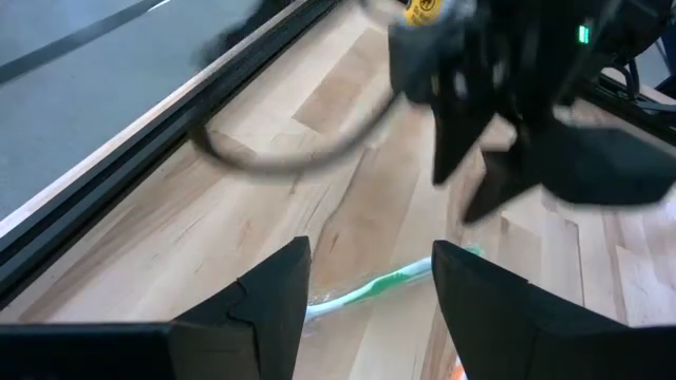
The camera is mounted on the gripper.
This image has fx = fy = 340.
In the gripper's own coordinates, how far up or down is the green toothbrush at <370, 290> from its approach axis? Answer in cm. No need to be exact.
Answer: Down 9 centimetres.
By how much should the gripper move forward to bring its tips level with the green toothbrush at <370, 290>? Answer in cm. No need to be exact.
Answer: Around 11 centimetres.
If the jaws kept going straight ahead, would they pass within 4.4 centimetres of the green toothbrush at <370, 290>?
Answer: No.
